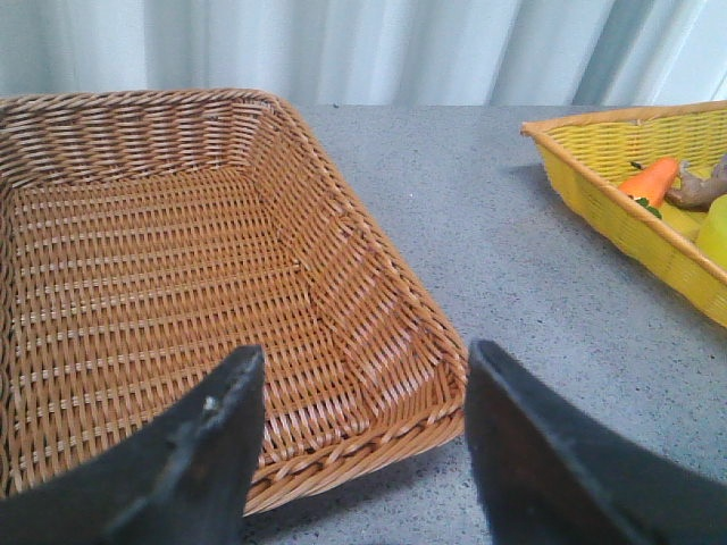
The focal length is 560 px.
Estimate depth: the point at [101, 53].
approx. 21.2 in
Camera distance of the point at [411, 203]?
approx. 19.3 in
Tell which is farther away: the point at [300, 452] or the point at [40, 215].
the point at [40, 215]
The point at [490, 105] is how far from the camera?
approx. 28.3 in
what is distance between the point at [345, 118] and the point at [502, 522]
approx. 21.4 in
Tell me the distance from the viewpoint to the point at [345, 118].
approx. 23.6 in
